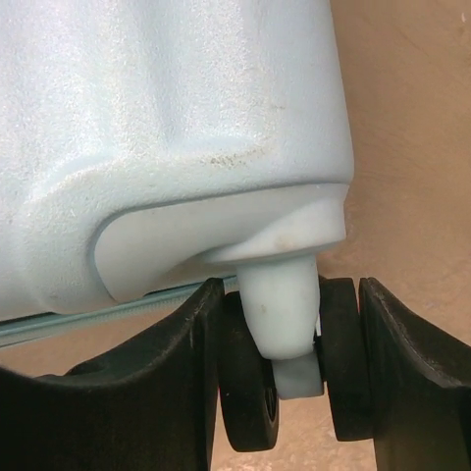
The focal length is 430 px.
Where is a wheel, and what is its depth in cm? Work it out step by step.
Location: (341, 347)
Endpoints: (331, 279), (355, 439)
Apparent span = √((355 - 331)² + (439 - 279)²) = 162 px
True span ≈ 4.9 cm
Depth = focal length × true span / apparent span = 430 × 4.9 / 162 = 13.0 cm
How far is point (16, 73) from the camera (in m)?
0.121
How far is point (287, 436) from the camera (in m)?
0.315
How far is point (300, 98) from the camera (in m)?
0.125
